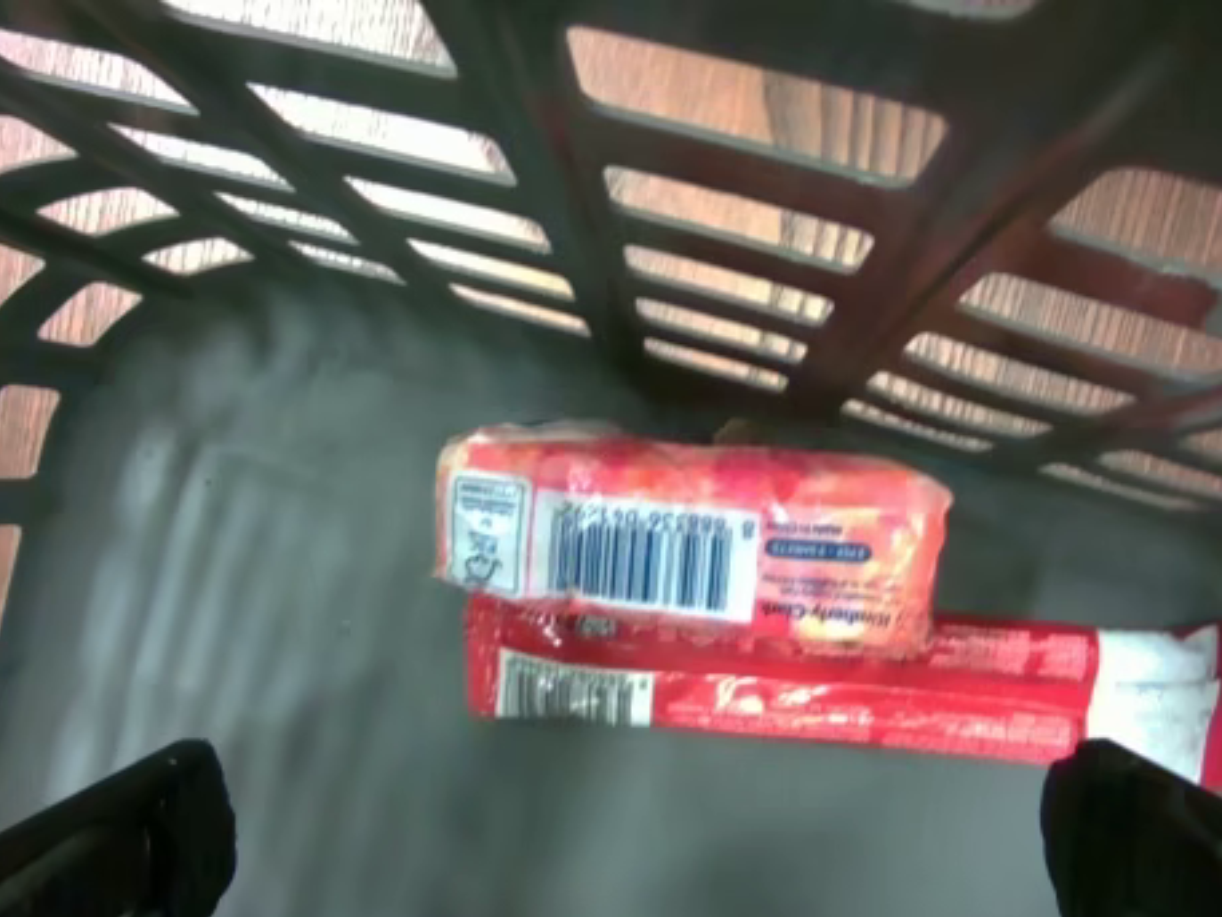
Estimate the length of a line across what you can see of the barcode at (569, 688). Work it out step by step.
True size ≈ 3.2 cm
Endpoints: (498, 683), (650, 694)
Size in the image = √((650 - 498)² + (694 - 683)²) = 152 px
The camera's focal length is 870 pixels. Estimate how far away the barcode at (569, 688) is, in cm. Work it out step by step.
Distance from the camera = focal length × true size / size in the image = 870 × 3.2 / 152 = 18.3 cm
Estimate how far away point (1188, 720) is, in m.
0.166
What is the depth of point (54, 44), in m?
0.096
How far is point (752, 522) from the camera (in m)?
0.123
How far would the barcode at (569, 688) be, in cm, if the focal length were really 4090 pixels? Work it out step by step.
Distance from the camera = focal length × true size / size in the image = 4090 × 3.2 / 152 = 86.1 cm
